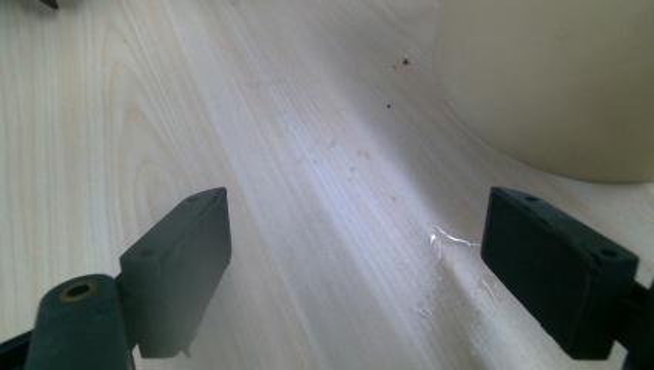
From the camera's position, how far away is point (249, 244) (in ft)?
0.44

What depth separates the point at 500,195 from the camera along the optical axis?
8.8 centimetres

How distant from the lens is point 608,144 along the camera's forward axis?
0.12 meters

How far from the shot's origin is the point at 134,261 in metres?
0.06

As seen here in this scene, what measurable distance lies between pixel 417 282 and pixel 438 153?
0.06m

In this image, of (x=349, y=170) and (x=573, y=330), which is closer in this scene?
(x=573, y=330)

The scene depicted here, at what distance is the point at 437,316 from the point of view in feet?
0.38

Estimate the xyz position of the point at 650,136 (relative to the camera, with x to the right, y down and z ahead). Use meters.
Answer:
(0.108, -0.016, 0.112)

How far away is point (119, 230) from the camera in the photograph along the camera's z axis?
143 mm

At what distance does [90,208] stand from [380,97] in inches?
5.70

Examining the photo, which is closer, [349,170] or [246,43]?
[349,170]

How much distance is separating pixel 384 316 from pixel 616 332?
0.07 m

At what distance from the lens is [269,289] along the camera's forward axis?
0.13 meters

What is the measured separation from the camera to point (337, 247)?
132 millimetres

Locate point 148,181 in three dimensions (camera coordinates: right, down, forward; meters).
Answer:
(-0.082, -0.002, 0.154)

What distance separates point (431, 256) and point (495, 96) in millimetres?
68

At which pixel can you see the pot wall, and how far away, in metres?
(556, 85), 0.111 metres

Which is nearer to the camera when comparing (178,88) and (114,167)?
(114,167)
